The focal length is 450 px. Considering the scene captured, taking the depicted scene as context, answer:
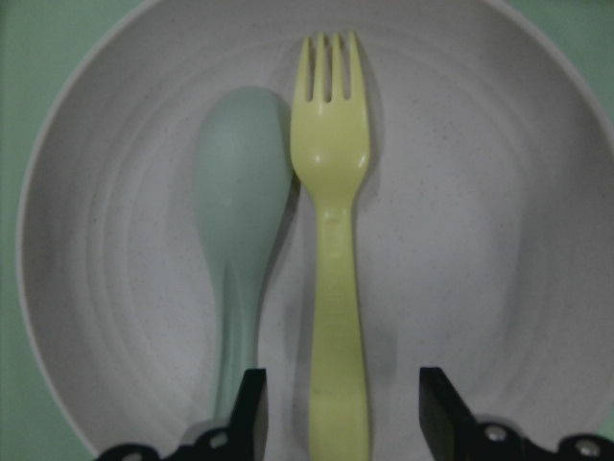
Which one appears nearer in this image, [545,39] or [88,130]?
[545,39]

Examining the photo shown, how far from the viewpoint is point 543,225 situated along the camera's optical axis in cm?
14.4

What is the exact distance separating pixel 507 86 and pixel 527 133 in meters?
0.016

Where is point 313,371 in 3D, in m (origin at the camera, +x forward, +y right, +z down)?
(0.158, 0.002, 0.049)

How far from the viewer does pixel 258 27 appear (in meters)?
0.147

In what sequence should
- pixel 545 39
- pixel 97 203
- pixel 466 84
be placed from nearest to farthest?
pixel 545 39 → pixel 466 84 → pixel 97 203

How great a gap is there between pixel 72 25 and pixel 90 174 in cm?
5.5

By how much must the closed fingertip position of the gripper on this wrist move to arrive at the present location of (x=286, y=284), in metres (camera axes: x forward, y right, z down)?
(0.004, -0.020, -0.038)

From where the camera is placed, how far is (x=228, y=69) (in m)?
0.153

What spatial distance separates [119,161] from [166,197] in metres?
0.020

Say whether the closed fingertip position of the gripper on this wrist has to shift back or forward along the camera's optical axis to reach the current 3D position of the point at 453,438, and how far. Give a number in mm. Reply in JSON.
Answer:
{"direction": "back", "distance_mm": 40}

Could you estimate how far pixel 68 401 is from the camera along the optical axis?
157 millimetres

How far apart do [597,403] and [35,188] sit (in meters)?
0.192

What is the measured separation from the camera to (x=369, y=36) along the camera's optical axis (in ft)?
0.473

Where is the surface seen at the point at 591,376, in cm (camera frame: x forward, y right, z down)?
(13.9, 8.9, 4.5)

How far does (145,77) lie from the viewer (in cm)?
15.0

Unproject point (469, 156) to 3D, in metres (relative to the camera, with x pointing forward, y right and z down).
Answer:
(0.148, 0.054, -0.025)

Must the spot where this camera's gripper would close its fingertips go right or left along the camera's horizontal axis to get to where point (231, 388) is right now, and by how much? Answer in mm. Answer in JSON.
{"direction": "left", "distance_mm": 42}

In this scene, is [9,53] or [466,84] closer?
[466,84]

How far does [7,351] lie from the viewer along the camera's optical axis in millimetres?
186

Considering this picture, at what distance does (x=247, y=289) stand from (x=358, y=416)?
5.9 cm

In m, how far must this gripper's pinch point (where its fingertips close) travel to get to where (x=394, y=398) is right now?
0.021

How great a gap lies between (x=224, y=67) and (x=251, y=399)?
109 millimetres

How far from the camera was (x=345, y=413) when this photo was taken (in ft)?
0.515

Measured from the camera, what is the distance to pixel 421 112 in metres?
0.149

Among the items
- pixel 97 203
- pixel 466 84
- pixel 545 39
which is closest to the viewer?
pixel 545 39

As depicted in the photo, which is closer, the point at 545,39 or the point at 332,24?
the point at 545,39
